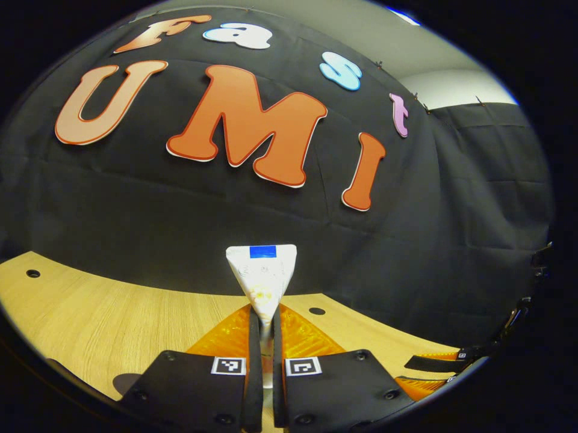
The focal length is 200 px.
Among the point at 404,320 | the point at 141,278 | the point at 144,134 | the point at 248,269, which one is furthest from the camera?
the point at 404,320

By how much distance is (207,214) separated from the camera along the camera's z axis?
44.8 cm

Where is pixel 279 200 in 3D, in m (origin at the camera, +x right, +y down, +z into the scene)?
(-0.026, -0.051, 0.537)

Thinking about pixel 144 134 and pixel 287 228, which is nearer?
pixel 144 134

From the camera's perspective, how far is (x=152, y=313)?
312 millimetres

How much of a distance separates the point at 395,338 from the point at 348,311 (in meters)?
0.225

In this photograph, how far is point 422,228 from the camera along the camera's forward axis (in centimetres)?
80.1

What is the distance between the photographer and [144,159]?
333mm

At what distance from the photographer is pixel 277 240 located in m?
0.562

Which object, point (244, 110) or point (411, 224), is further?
point (411, 224)

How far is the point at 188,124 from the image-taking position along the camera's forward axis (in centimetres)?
36.1

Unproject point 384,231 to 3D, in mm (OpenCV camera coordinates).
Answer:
(442, 76, 809)

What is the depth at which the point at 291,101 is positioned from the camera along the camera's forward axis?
0.475 metres

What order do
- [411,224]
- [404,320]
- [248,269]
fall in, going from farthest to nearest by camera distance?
1. [411,224]
2. [404,320]
3. [248,269]

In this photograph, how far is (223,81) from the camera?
0.366 m

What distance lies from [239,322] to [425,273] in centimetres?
98.7

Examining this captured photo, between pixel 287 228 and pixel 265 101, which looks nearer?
pixel 265 101

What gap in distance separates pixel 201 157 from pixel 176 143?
76 mm

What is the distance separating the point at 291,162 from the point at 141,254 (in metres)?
0.498

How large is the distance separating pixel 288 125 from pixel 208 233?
0.400 metres

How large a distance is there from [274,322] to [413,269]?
36.56 inches

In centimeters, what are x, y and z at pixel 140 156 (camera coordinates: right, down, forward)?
(-33.5, -16.5, 32.6)

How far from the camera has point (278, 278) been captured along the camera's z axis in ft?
0.382
